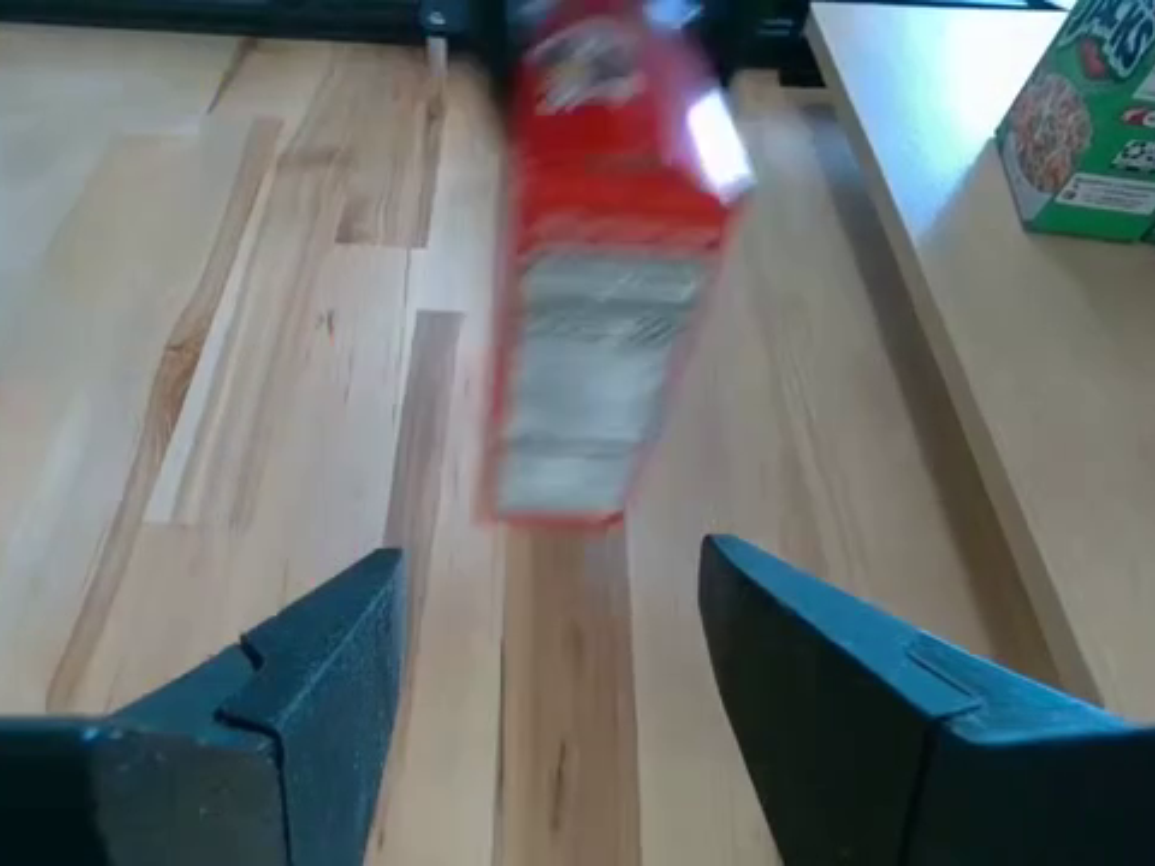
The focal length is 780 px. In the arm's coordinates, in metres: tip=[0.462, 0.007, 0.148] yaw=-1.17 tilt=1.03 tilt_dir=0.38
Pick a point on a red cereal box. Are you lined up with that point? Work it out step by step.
Red cereal box: pixel (631, 176)
Where the gripper would land, going straight down: (503, 815)
Offset right in the image ≈ 0.015 m
Offset up in the image ≈ 0.070 m
Image right, in the arm's axes = (cos(yaw), sin(yaw)) = (cos(-1.17), sin(-1.17)) = (0.390, -0.921)
Image up, in the arm's axes = (-sin(yaw), cos(yaw)) = (0.921, 0.390)
Move = offset right × image right + offset up × image up = 0.015 × (0.390, -0.921) + 0.070 × (0.921, 0.390) = (0.070, 0.013) m
Goal = tip + move = (0.462, 0.007) + (0.070, 0.013) = (0.532, 0.020) m
Distance to move = √(0.070² + 0.013²) = 0.071 m
Lined up (within 0.02 m)? 0.071 ≥ 0.02, so no
